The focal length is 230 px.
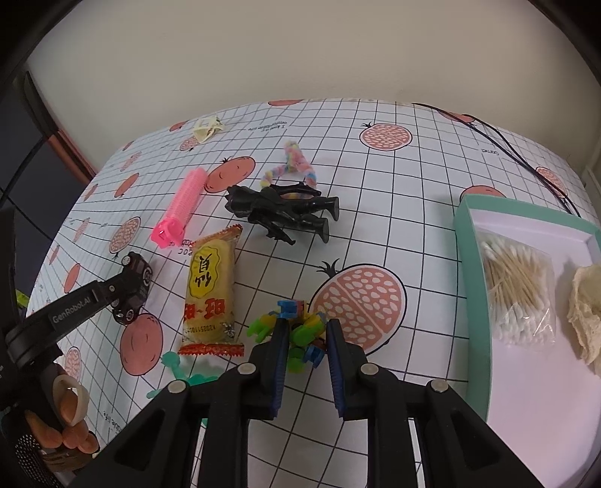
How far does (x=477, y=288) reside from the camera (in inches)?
4.59

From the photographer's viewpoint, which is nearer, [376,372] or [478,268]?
[376,372]

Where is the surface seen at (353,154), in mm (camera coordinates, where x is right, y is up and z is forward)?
(53, 121, 230)

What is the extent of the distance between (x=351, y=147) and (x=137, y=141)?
0.683 m

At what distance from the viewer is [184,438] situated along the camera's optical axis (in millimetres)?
49

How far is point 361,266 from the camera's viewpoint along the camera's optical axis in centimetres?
16.5

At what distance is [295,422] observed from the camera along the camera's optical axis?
122mm

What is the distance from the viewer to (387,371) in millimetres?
77

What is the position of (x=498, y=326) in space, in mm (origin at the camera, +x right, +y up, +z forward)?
(120, -39, 102)

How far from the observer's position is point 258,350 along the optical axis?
95 mm

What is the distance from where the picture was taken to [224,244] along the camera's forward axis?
17.1 cm

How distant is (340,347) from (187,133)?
19.53 inches

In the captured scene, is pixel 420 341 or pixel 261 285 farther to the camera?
pixel 261 285

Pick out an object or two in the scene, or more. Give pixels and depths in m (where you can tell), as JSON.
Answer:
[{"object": "pastel pipe cleaner", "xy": [293, 165]}, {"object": "yellow snack pack", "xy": [212, 289], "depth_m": 0.149}, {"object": "colourful block toy", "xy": [301, 327], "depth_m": 0.120}, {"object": "green toy", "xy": [177, 370], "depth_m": 0.136}, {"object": "teal tray", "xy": [470, 263], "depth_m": 0.131}, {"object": "pink hair curler", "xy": [184, 203], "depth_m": 0.220}]

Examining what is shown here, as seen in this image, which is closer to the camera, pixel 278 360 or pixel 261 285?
pixel 278 360

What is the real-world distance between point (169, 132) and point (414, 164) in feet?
1.778

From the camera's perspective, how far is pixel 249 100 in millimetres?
392

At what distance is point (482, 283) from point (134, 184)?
0.516 m
